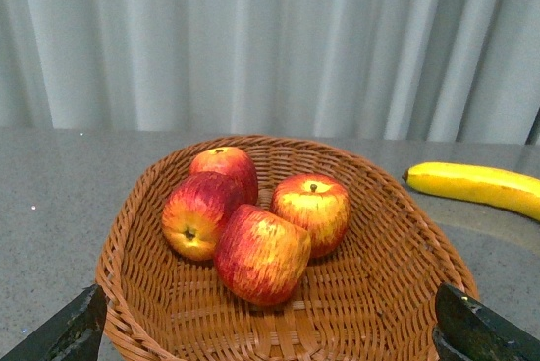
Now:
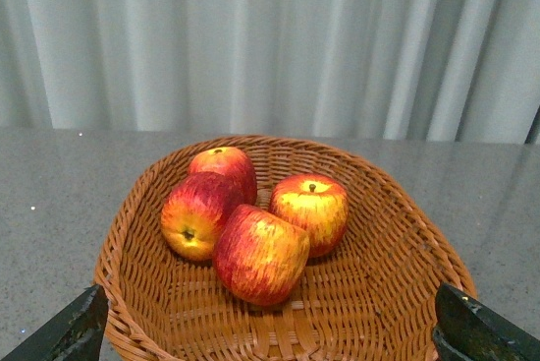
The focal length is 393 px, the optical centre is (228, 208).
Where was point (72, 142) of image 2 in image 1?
[72, 141]
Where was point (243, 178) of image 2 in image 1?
[244, 178]
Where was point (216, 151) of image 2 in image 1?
[217, 151]
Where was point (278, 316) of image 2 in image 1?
[279, 316]
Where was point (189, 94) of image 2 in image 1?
[190, 94]
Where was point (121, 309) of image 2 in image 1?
[122, 309]
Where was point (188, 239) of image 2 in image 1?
[189, 239]
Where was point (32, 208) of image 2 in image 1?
[33, 207]
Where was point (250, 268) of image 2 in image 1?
[252, 267]
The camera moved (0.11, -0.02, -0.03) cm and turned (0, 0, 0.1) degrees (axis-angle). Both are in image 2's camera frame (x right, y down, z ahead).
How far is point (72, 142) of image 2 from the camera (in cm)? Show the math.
In image 1: (72, 141)
Lens distortion: small
With the camera's turn undone = (72, 141) rotated by (0, 0, -0.1) degrees = (72, 141)
Parallax in y = 141 - 142 = -1 px, too small to triangulate
Depth: about 62.5 cm
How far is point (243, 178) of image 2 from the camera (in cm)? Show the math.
In image 1: (244, 178)
Lens distortion: small
With the camera's turn undone = (244, 178) rotated by (0, 0, -0.1) degrees = (244, 178)
Parallax in x = 244 - 243 = 1 px, too small to triangulate
Depth: about 36.4 cm
